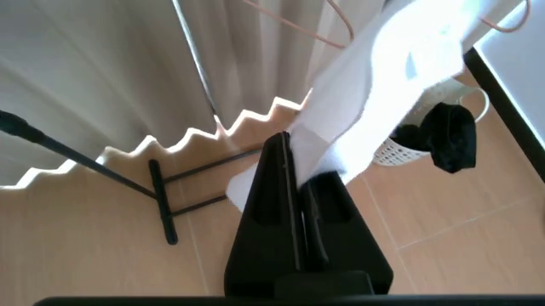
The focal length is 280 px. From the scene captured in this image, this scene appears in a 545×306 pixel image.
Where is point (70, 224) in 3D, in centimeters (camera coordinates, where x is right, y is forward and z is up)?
(-89.5, 123.8, -32.5)

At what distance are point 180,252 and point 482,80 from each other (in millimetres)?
1754

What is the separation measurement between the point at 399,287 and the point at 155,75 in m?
1.267

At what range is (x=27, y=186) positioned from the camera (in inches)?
51.24

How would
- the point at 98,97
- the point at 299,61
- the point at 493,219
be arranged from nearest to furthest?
the point at 98,97
the point at 299,61
the point at 493,219

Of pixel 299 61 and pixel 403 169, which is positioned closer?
pixel 299 61

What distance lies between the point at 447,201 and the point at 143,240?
4.591ft

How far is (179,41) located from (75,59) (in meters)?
0.279

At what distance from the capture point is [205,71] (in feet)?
3.054

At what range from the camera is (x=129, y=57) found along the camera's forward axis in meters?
0.790

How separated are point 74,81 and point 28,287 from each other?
0.940m

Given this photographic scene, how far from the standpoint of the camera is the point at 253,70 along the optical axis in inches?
41.02

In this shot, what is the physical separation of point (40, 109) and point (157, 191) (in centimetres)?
53.7

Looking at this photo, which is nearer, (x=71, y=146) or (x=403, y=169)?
(x=71, y=146)

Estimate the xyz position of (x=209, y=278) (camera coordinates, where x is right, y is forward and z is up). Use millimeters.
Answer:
(-251, 1163, -528)

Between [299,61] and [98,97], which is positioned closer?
[98,97]

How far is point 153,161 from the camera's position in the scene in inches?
52.02

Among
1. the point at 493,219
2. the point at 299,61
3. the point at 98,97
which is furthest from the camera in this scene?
the point at 493,219

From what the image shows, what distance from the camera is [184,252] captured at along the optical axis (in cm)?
120.0

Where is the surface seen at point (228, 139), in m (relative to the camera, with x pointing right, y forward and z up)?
(-0.205, 1.392, 0.065)

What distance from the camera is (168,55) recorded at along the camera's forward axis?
83.9 centimetres

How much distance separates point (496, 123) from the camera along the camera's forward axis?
1435mm

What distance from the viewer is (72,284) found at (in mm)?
1149
